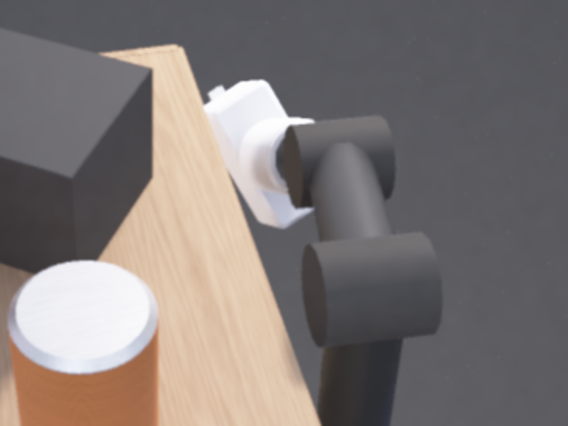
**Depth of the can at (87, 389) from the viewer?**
0.521 m.

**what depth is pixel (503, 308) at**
2.313 m.

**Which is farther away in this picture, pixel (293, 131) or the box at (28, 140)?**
Pixel (293, 131).

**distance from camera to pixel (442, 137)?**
2.663 m.

